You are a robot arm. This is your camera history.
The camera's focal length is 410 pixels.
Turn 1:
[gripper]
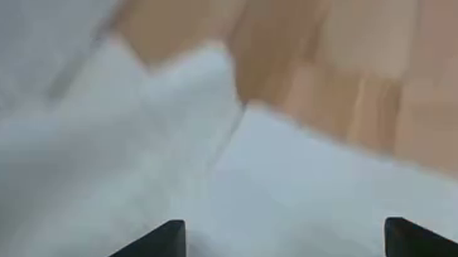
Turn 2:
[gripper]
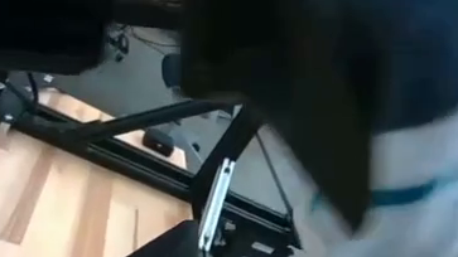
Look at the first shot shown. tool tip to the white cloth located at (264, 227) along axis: 25 mm.
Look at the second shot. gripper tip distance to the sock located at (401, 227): 43 mm.
